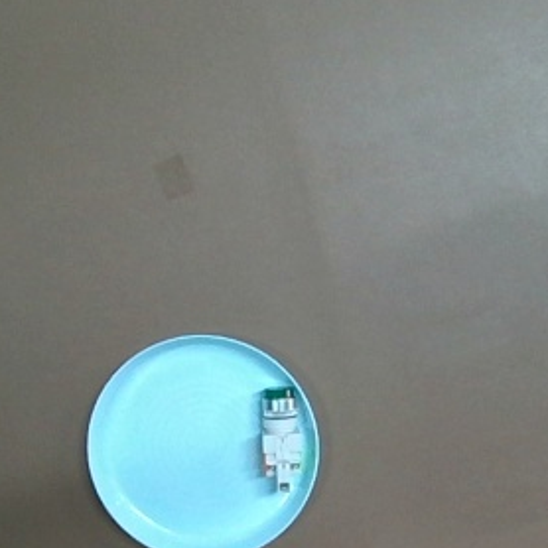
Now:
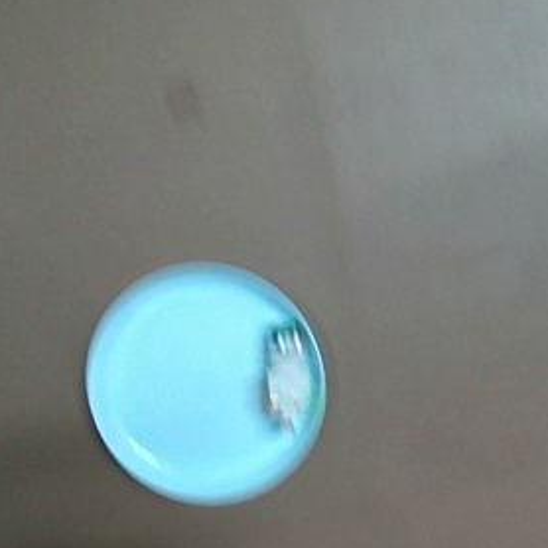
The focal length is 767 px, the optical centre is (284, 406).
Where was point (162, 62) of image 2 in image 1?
[153, 140]
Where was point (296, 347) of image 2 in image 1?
[290, 409]
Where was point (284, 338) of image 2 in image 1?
[278, 400]
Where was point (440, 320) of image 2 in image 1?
[430, 377]
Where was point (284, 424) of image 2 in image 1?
[280, 483]
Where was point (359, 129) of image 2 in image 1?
[344, 196]
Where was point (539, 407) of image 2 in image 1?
[532, 459]
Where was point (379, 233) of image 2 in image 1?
[367, 295]
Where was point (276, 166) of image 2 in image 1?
[265, 235]
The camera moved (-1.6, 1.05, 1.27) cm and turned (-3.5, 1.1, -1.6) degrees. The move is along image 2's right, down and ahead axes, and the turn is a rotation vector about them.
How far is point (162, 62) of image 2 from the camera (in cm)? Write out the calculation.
Same point in image 1: (153, 140)
Lens distortion: small
With the camera's turn undone = (153, 140) rotated by (3.5, -1.1, 1.6) degrees = (143, 81)
Disparity in x = 143 - 162 = -19 px
Pixels from centre = 143 - 284 = -141 px
Depth = (focal length * move right - pixels from centre * move ahead) / disparity = (767 * (-1.6) - (-141) * 1.27) / (-19) = (-1227.2 - (-179.07)) / (-19) = -1048.13 / (-19) = 55.2 cm
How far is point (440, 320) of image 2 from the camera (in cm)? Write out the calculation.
Same point in image 1: (430, 377)
Lens distortion: small
With the camera's turn undone = (430, 377) rotated by (3.5, -1.1, 1.6) degrees = (417, 334)
Disparity in x = 417 - 440 = -23 px
Pixels from centre = 417 - 284 = 133 px
Depth = (focal length * move right - pixels from centre * move ahead) / disparity = (767 * (-1.6) - 133 * 1.27) / (-23) = (-1227.2 - 168.91) / (-23) = -1396.11 / (-23) = 60.7 cm
